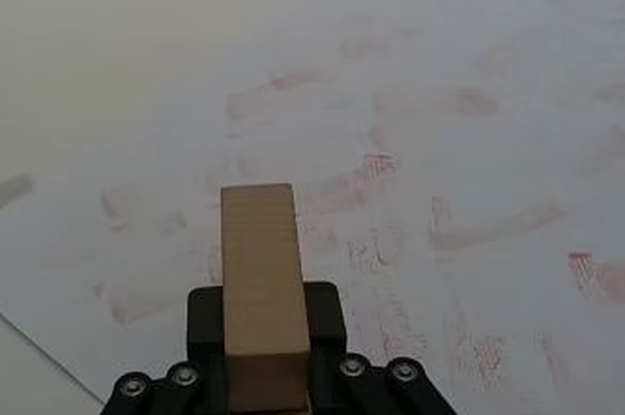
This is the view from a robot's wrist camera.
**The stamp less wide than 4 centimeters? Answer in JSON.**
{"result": true}

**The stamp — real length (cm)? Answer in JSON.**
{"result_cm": 5.2}

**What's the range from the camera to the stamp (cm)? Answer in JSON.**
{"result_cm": 16.9}

